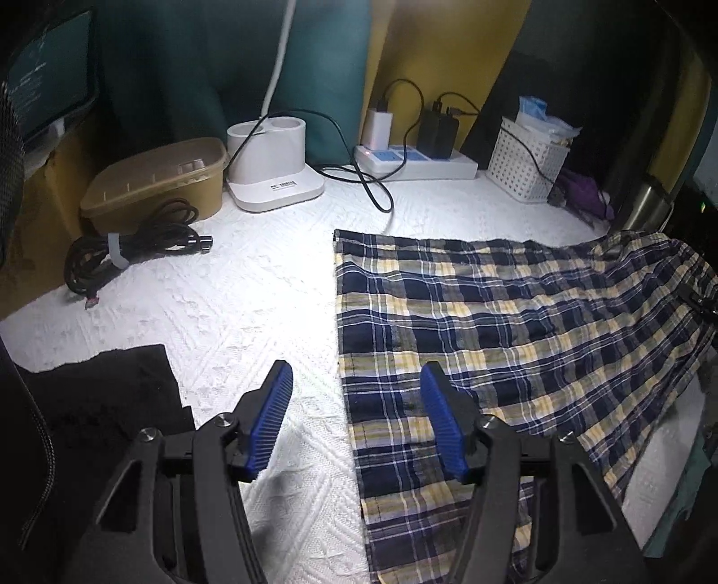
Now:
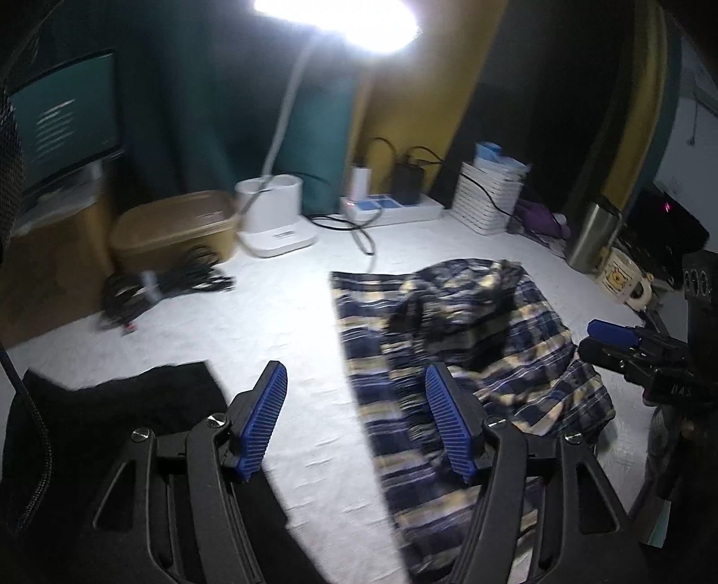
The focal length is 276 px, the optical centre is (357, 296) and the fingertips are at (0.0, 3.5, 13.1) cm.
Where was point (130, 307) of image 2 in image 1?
[97, 276]
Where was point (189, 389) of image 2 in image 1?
[132, 381]
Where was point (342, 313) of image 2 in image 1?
[344, 286]
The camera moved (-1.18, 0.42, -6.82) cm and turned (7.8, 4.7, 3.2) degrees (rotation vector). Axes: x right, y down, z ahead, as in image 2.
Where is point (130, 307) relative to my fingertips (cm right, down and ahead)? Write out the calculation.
Match in image 1: (97, 276)
Lens distortion: too large to triangulate
Depth ~ 20.8 cm
Right of the camera ~ -22.8 cm
Down from the camera ~ 1.2 cm
Offset = (right, down, depth) - fingertips = (-22.8, 1.2, 20.8) - (0.0, 3.5, 13.1) = (-22.8, -2.3, 7.7) cm
Would closing now pinch that exact spot? no
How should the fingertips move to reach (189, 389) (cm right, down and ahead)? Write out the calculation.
Match in image 1: (132, 381)
Lens distortion: too large to triangulate
Depth ~ 16.2 cm
Right of the camera ~ -12.0 cm
Down from the camera ~ 6.6 cm
Offset = (right, down, depth) - fingertips = (-12.0, 6.6, 16.2) - (0.0, 3.5, 13.1) = (-12.0, 3.1, 3.1) cm
Would closing now pinch that exact spot? no
